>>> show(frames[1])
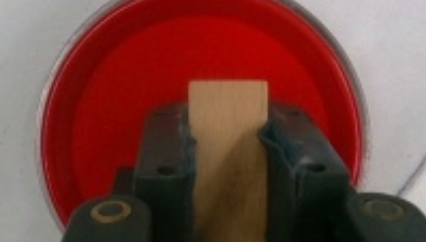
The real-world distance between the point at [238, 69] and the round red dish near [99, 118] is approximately 0.035 m.
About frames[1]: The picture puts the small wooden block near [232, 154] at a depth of 0.091 m.
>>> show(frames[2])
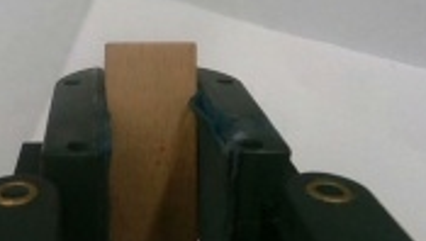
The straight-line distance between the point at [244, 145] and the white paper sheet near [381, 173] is 0.098 m.
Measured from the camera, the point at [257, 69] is 0.176 m away.
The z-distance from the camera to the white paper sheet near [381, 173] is 0.164 m.
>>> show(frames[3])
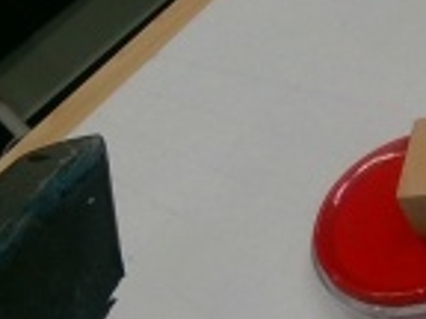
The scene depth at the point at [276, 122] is 0.323 m.
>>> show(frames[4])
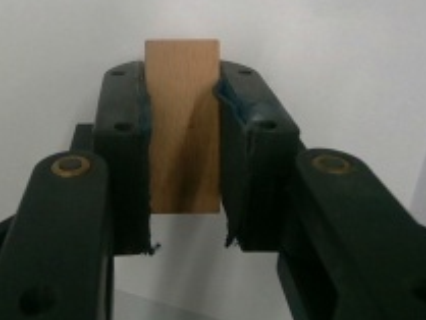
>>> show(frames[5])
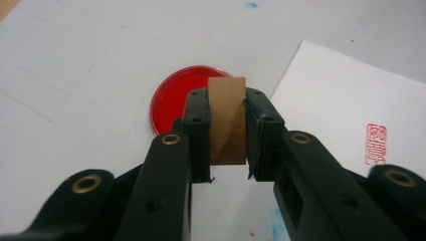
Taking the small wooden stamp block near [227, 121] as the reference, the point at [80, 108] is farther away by 0.111 m.
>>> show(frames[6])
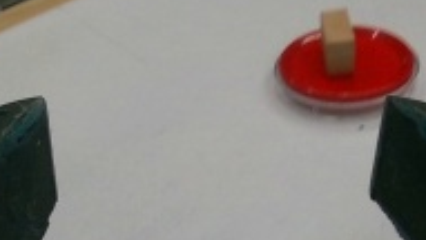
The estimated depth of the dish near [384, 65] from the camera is 0.280 m.
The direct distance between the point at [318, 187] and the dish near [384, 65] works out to 0.091 m.
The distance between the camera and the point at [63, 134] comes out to 0.298 m.
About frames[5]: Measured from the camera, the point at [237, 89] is 0.097 m away.
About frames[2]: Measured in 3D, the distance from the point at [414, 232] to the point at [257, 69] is 0.066 m.
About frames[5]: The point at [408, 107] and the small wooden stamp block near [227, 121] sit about 0.162 m from each other.
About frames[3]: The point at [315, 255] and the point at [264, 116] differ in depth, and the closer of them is the point at [315, 255].
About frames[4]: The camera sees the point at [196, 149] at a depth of 0.097 m.
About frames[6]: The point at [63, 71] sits 0.359 m from the camera.
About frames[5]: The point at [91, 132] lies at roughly 0.198 m from the camera.
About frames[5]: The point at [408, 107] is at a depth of 0.168 m.
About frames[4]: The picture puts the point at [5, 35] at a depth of 0.105 m.
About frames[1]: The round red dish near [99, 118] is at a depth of 0.111 m.
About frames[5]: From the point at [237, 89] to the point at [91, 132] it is 0.160 m.
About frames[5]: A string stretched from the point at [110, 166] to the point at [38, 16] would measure 0.214 m.
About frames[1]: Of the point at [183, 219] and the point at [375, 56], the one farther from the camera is the point at [375, 56].
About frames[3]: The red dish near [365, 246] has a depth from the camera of 0.215 m.
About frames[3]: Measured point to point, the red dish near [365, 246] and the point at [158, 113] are 0.205 m apart.
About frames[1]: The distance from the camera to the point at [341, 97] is 0.109 m.
